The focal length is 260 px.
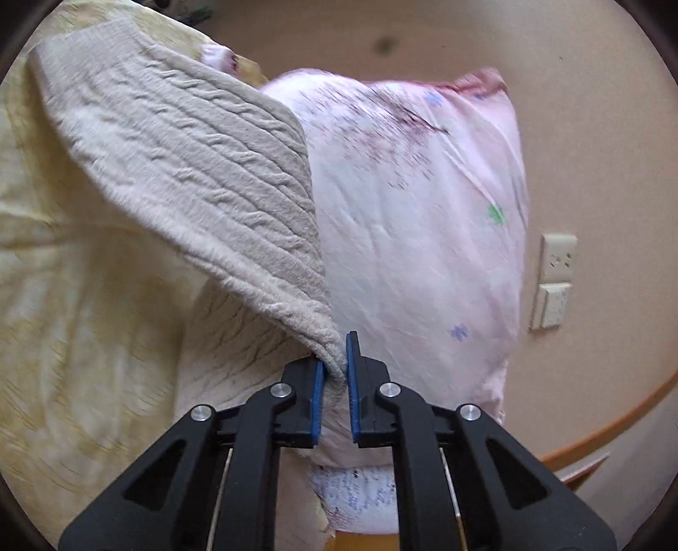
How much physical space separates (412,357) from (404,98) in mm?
205

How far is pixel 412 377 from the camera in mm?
186

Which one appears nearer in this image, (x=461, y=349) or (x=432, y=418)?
(x=432, y=418)

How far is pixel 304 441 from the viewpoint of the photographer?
2.47 inches

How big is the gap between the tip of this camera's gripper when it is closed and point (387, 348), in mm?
64

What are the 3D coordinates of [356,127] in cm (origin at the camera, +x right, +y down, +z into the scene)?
(1.3, -10.5, 16.2)

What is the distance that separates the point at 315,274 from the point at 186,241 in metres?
0.048

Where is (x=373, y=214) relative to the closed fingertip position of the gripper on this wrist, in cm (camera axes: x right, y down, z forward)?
(2.4, -7.5, 3.6)

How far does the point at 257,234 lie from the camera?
84mm

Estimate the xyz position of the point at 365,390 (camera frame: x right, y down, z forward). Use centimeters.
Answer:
(1.0, 3.8, 8.1)

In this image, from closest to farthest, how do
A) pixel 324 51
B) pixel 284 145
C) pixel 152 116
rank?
pixel 152 116 → pixel 284 145 → pixel 324 51

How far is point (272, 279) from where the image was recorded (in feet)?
0.279

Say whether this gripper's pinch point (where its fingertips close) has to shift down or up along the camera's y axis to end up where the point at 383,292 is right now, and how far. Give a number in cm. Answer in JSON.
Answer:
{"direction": "up", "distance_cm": 2.4}

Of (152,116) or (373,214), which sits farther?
(373,214)

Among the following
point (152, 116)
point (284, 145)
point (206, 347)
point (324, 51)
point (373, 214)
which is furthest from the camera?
point (324, 51)

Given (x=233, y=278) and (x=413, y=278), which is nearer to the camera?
(x=233, y=278)

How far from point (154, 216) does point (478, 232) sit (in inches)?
7.75

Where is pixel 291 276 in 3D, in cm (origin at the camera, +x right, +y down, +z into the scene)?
(-1.6, 0.0, 9.0)

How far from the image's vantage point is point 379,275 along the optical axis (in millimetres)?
170

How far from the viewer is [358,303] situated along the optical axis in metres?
0.174

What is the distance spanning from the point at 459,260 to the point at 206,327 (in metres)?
0.170

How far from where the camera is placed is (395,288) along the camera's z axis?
0.561 feet

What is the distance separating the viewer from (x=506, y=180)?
18.0 centimetres

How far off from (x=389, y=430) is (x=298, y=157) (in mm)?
101

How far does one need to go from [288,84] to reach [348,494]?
1.972 feet

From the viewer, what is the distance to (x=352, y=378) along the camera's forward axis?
0.088 meters

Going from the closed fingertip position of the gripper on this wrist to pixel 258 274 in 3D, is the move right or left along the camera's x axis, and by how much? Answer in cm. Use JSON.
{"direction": "left", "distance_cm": 2.5}
